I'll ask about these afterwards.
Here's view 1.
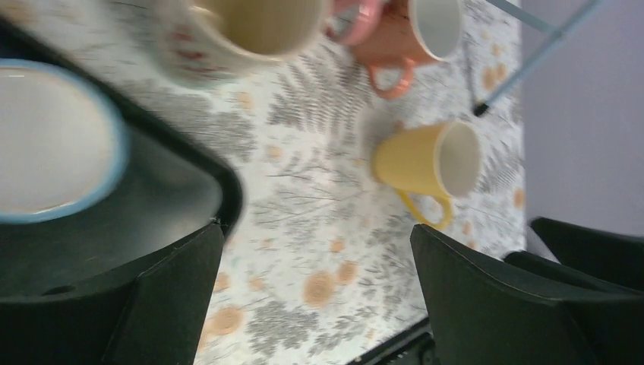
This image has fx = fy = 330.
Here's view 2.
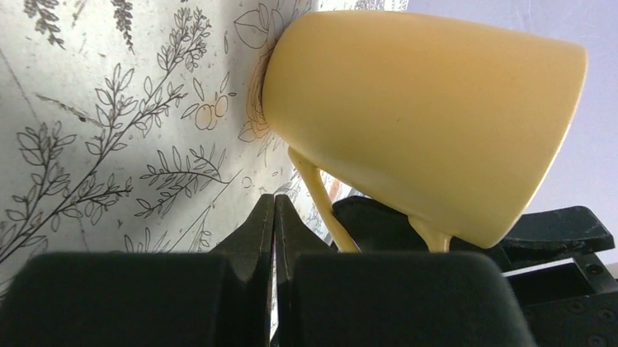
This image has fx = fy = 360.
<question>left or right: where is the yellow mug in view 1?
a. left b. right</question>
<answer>b</answer>
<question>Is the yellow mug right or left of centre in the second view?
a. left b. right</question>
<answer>b</answer>
